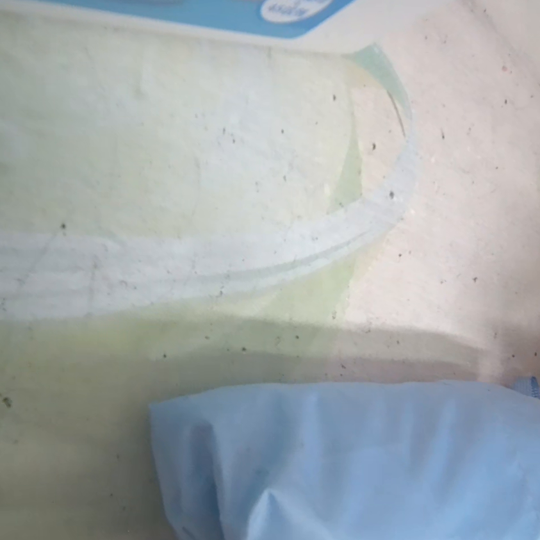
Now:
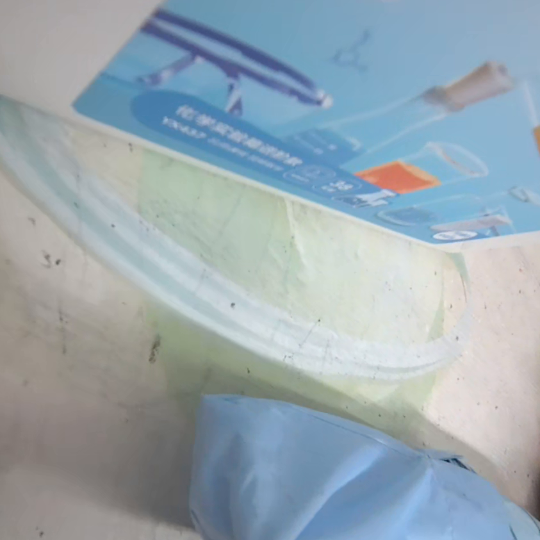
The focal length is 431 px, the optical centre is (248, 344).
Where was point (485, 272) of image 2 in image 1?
[439, 81]
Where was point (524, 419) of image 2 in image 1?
[524, 282]
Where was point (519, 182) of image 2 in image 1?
out of view
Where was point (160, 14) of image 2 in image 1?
out of view
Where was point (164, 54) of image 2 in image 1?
out of view
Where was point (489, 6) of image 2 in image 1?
out of view
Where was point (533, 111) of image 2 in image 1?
out of view
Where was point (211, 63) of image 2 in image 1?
out of view
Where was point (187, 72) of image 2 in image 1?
out of view
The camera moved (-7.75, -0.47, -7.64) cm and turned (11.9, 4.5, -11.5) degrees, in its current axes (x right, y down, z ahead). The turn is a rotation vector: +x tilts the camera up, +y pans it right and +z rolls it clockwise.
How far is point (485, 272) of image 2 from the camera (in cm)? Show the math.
In image 1: (439, 81)
Lens distortion: small, but non-square pixels can throw off triangulation
Depth ~ 30.0 cm
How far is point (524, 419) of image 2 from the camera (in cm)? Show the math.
In image 1: (524, 282)
Lens distortion: small
With the camera's turn undone = (524, 282) rotated by (-11.9, -4.5, 11.5) degrees = (477, 423)
Parallax in x = 477 - 524 = -47 px
Pixels from centre = 477 - 248 = 229 px
Depth = (focal length * move right - pixels from centre * move ahead) / parallax = (431 * (-7.75) - 229 * (-7.64)) / (-47) = (-3340.25 - (-1749.56)) / (-47) = -1590.69 / (-47) = 33.8 cm
